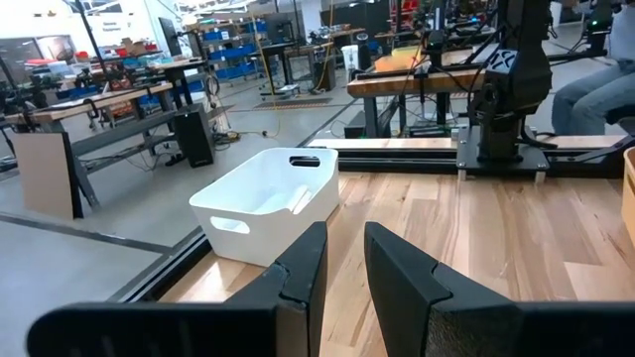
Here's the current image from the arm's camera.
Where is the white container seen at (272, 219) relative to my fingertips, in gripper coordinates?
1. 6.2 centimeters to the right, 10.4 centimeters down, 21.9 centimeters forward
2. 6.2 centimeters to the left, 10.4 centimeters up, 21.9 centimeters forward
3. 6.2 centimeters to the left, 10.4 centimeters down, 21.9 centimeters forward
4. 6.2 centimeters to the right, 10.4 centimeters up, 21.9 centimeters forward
3
